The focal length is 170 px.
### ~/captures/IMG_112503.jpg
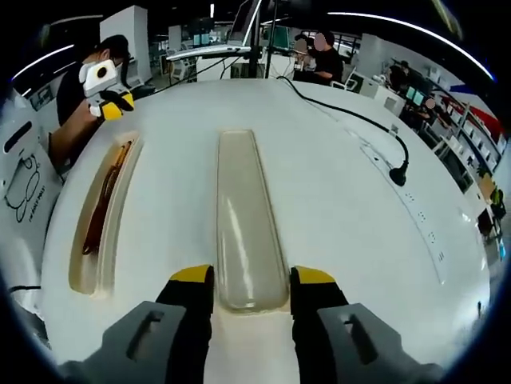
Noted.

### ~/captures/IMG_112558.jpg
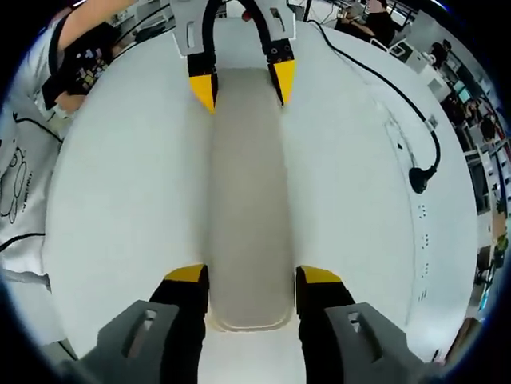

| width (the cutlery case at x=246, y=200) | 50 millimetres |
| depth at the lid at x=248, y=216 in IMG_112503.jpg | 148 millimetres |
